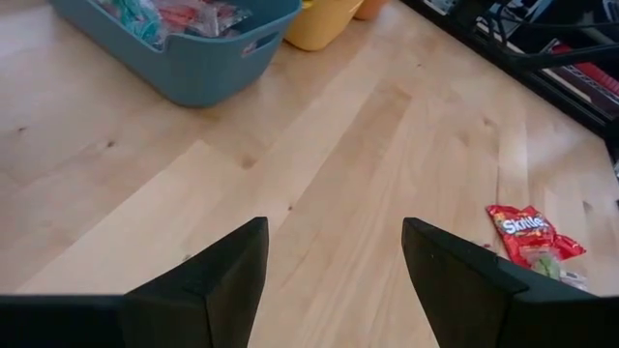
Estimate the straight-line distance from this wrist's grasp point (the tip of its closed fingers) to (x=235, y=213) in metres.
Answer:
0.14

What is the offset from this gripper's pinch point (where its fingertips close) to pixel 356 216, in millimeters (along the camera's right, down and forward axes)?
(28, 15, 162)

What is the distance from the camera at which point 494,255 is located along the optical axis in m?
0.08

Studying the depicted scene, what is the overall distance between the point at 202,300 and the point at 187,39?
18.9cm

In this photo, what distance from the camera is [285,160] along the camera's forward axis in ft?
0.91

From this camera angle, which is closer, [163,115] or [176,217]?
[176,217]

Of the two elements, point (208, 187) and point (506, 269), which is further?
point (208, 187)

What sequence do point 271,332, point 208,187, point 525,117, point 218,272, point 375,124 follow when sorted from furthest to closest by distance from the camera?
point 525,117 > point 375,124 > point 208,187 > point 271,332 > point 218,272

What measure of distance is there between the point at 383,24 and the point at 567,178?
0.37 m

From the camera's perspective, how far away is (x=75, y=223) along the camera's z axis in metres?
0.19

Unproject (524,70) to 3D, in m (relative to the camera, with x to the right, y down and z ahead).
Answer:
(0.408, -0.206, 0.596)

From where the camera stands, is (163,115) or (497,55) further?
(497,55)

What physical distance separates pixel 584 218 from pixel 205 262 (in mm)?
520

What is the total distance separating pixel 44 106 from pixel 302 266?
21.6cm

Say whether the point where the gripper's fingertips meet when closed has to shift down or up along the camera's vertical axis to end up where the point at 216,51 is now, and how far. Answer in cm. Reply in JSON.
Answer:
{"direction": "up", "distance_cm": 10.4}

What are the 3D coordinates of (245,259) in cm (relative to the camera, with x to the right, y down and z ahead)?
(-1.7, 2.1, 7.9)

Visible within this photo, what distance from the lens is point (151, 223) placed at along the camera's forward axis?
0.20 meters

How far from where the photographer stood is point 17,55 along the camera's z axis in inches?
9.23

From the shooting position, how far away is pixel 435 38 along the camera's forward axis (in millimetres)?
562

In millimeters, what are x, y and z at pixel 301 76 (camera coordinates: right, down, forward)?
(-12, -113, 351)

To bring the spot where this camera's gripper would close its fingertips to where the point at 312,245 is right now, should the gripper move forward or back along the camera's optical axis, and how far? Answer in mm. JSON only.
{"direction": "forward", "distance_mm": 131}

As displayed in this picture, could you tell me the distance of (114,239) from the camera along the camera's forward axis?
0.627 feet

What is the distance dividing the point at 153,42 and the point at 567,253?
1.441 ft

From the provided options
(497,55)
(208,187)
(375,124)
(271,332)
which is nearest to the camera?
(271,332)

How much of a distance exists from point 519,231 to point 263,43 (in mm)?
315

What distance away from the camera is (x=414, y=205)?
30.5 cm

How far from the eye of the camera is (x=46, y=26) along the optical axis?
25.8cm
